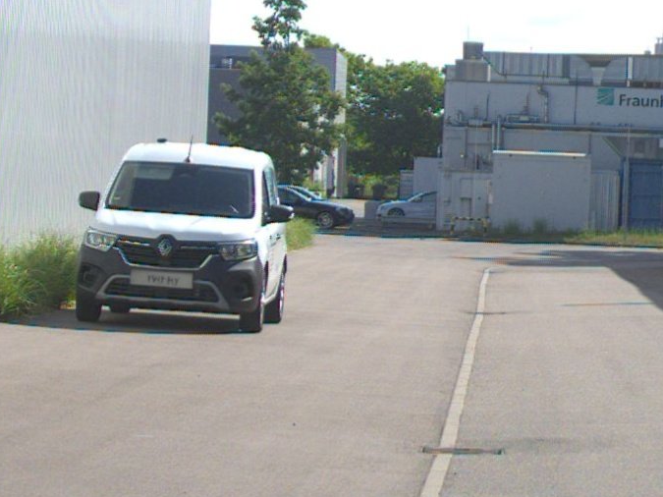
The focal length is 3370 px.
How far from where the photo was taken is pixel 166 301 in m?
32.0

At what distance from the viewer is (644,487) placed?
57.2 feet

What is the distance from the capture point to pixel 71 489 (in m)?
16.0

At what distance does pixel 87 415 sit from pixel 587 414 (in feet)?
12.8

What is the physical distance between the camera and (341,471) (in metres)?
18.2

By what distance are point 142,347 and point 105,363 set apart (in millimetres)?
2961

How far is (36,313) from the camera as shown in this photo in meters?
31.6

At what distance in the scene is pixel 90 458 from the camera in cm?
1786

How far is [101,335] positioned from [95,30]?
79.7 feet

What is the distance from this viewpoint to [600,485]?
17743mm

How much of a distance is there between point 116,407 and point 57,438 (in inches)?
102

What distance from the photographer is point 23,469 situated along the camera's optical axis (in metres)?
17.0

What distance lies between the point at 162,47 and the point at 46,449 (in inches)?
1782

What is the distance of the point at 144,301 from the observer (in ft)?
106

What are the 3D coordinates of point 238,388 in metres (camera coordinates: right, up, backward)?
(-0.68, -1.01, -24.49)

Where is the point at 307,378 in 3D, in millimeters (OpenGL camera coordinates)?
(-185, -1007, -26197)

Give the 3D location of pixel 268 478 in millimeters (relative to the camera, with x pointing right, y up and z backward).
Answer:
(-322, -1182, -17385)
